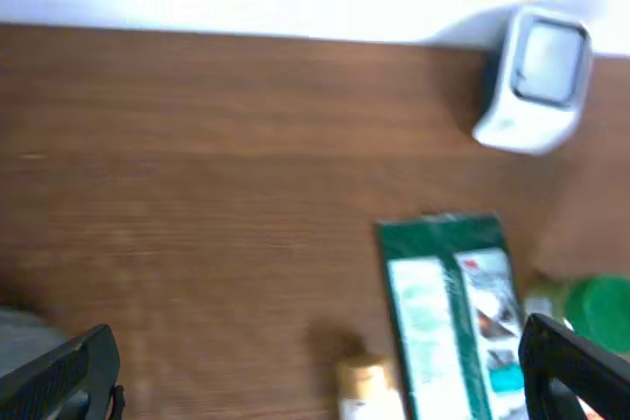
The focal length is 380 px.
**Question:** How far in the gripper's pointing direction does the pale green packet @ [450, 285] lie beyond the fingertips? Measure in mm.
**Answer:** 237mm

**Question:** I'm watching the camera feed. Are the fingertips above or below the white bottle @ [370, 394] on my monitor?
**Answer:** above

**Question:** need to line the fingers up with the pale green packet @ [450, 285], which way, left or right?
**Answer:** right

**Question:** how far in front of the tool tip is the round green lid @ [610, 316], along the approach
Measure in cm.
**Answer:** 17.5cm

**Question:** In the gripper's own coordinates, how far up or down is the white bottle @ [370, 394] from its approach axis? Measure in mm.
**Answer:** down by 206mm

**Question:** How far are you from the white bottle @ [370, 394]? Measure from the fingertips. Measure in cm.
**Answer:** 25.7cm

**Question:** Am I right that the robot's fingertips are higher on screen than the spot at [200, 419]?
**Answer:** yes

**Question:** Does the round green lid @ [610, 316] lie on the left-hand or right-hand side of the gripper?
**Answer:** right

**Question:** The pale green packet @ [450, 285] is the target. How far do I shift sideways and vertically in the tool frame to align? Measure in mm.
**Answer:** right by 142mm, then down by 162mm

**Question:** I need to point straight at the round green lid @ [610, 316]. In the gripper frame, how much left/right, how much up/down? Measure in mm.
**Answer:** right by 255mm, then down by 148mm

